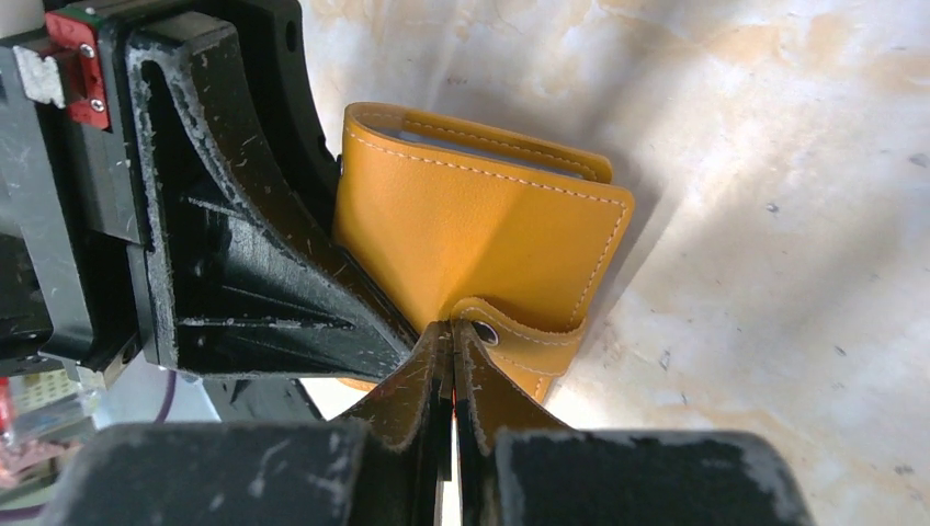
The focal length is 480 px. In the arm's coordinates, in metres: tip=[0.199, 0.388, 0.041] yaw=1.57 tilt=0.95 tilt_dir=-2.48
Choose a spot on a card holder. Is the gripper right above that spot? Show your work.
Card holder: at (483, 210)
Spot straight below the gripper: (506, 313)
Gap right in the picture ≈ 0.021 m, after correcting for the viewing angle (in raw pixels, the point is left of the landing spot)
Gap up in the picture ≈ 0.039 m
Picture right, in the arm's axes = (cos(yaw), sin(yaw)) = (cos(1.57), sin(1.57)) = (0.001, 1.000)
Picture up, in the arm's axes = (-sin(yaw), cos(yaw)) = (-1.000, 0.001)
Move = gap right × picture right + gap up × picture up = 0.021 × (0.001, 1.000) + 0.039 × (-1.000, 0.001) = (-0.039, 0.021) m
Target = tip + move = (0.199, 0.388) + (-0.039, 0.021) = (0.160, 0.409) m
Length of the move = √((-0.039)² + 0.021²) = 0.044 m
Lined up (within 0.02 m)? 0.044 ≥ 0.02, so no
